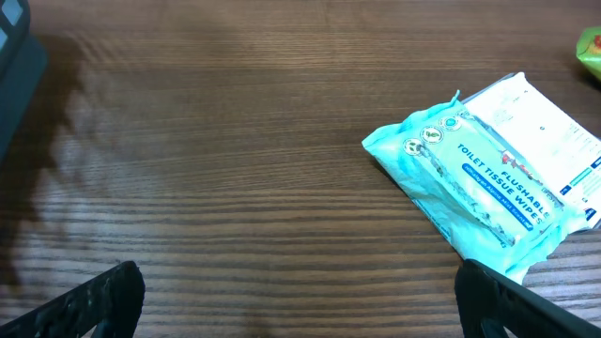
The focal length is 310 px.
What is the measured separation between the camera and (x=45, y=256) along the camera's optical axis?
0.18 meters

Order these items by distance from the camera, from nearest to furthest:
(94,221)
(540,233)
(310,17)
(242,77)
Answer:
(540,233)
(94,221)
(242,77)
(310,17)

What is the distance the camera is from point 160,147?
22.5 centimetres

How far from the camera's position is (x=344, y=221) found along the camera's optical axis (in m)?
0.21

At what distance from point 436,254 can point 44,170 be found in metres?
0.27

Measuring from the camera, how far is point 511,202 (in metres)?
0.18

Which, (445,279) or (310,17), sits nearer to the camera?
(445,279)

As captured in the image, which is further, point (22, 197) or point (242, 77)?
point (242, 77)

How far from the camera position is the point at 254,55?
28.0cm

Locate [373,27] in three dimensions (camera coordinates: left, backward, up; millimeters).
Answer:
(-74, -311, 146)

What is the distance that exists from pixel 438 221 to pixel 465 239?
2.1cm

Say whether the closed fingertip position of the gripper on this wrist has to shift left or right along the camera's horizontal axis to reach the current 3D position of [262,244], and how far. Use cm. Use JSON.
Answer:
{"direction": "left", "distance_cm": 2.4}

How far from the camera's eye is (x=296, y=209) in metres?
0.21

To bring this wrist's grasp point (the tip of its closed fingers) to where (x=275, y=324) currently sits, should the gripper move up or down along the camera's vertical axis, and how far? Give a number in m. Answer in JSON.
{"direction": "down", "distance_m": 0.055}

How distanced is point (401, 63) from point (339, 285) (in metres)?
0.21

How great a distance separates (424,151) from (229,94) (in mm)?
160

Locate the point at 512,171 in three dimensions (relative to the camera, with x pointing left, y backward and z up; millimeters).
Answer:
(-127, -182, -1)

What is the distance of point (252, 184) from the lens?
0.22 metres

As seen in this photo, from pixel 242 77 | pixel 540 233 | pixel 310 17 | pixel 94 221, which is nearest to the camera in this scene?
pixel 540 233

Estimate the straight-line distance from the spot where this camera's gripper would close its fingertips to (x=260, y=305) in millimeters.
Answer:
98

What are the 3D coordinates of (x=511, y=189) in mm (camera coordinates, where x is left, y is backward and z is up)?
(-124, -179, -11)

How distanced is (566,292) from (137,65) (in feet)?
1.19

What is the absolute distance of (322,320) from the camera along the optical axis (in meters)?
0.18

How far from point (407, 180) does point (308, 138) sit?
0.08m

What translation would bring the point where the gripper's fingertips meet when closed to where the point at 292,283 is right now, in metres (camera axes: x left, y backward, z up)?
(0.005, -0.090, -0.035)

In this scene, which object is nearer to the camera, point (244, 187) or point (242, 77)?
point (244, 187)

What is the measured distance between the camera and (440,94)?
10.65 inches
